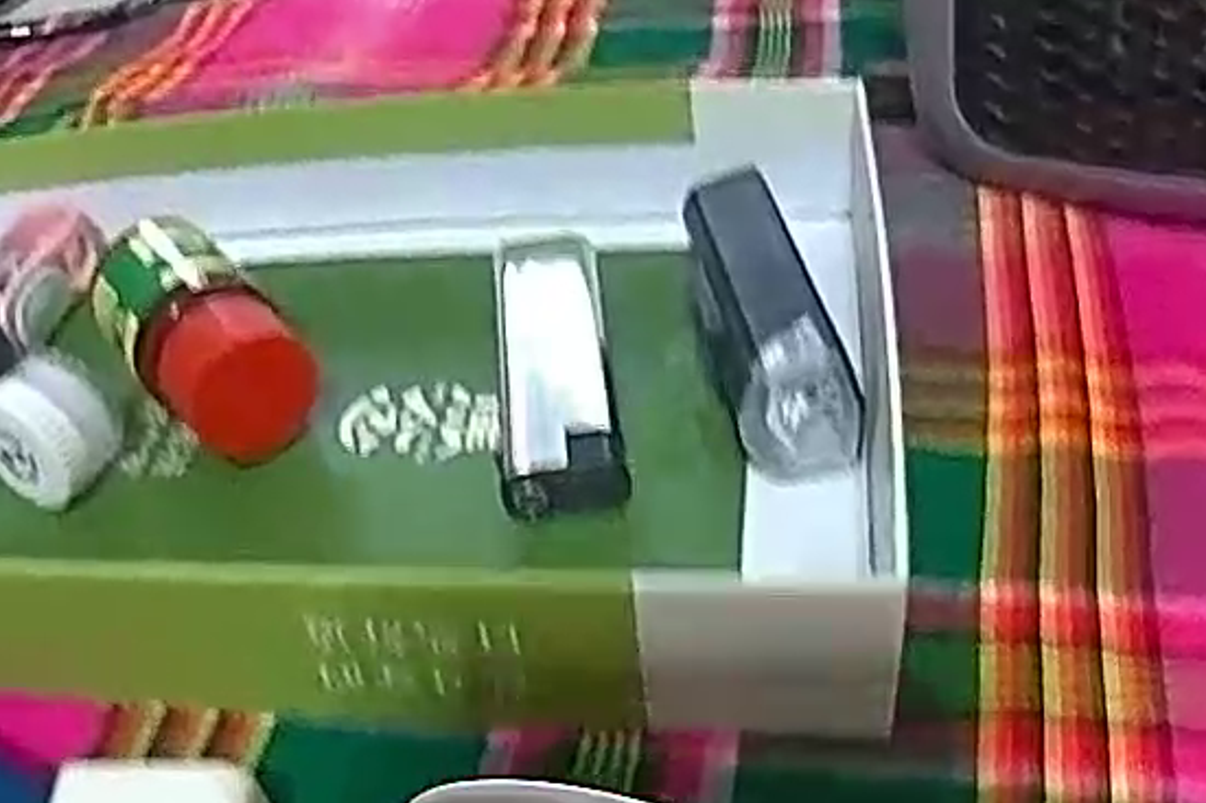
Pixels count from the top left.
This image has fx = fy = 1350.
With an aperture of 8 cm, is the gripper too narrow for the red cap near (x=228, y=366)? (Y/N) N
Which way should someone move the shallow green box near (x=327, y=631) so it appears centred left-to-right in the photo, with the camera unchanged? right
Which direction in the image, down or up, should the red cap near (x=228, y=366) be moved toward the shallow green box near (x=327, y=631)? down
